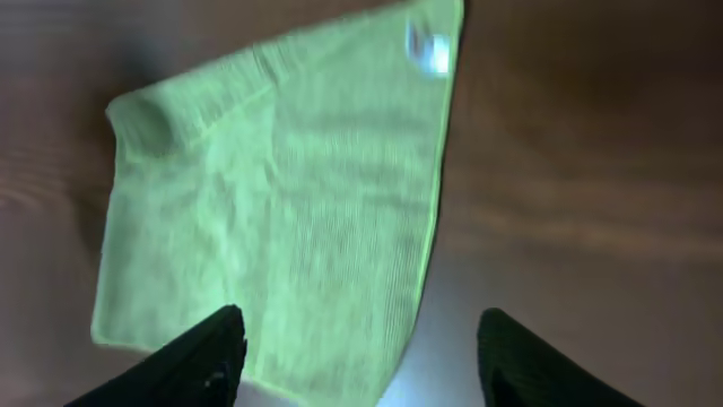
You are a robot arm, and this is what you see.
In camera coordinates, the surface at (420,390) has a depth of 244mm.
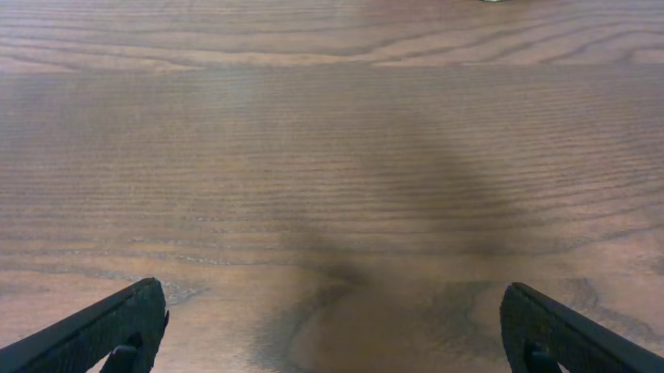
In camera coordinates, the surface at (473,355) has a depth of 174mm.
